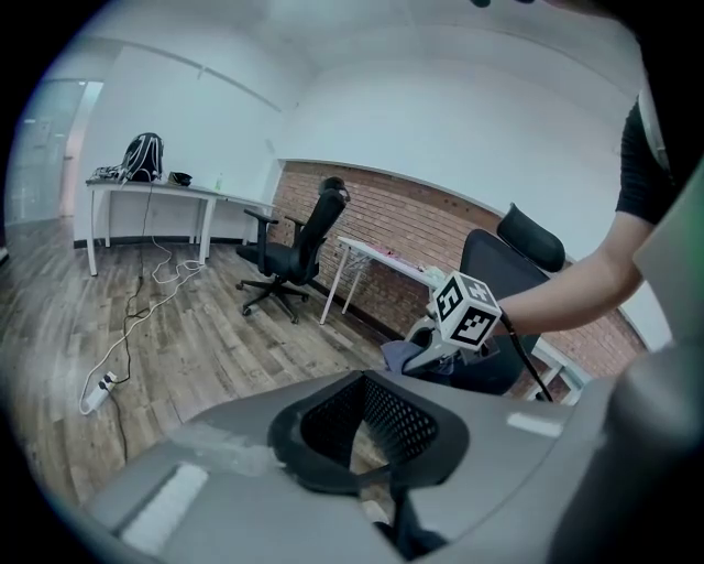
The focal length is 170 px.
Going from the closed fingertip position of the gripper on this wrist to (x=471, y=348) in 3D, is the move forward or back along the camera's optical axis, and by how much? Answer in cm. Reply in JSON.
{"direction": "forward", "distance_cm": 8.7}

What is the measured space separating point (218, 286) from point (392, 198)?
1.759m

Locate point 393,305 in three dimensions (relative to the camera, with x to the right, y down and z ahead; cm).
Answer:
(33.8, 14.0, 155.7)

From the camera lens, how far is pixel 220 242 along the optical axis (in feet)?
6.341

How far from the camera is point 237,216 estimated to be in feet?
6.403

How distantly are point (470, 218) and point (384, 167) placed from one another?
2.809ft

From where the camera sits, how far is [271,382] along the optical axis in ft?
2.462

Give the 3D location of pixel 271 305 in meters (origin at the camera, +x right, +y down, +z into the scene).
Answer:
(-0.744, 0.125, 1.323)

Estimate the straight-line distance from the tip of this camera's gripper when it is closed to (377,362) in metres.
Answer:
1.227

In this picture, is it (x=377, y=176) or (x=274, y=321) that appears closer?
(x=274, y=321)

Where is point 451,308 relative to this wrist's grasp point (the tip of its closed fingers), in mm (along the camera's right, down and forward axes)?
(115, -30, 90)

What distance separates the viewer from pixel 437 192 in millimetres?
1219

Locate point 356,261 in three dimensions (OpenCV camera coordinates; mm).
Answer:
(-9, -293, 1624)

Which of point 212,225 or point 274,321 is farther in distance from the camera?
point 212,225

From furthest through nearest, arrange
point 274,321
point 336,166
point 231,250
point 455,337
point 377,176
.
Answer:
1. point 231,250
2. point 336,166
3. point 377,176
4. point 274,321
5. point 455,337

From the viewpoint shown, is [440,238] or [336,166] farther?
[336,166]

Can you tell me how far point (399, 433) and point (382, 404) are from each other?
0.018m

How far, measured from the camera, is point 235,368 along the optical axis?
2.359 feet

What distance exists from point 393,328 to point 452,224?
3.580ft

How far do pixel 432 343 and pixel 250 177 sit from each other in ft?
8.939

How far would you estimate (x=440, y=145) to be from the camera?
39.87 inches

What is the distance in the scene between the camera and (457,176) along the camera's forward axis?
1020 mm

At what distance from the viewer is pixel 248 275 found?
5.172 feet

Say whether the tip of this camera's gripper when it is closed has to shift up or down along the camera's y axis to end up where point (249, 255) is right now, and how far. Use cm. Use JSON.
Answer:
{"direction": "up", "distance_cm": 30.2}

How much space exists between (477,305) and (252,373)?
100.2 cm

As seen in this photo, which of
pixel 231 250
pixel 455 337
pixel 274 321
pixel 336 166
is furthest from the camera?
pixel 231 250

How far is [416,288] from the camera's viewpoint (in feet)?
4.709
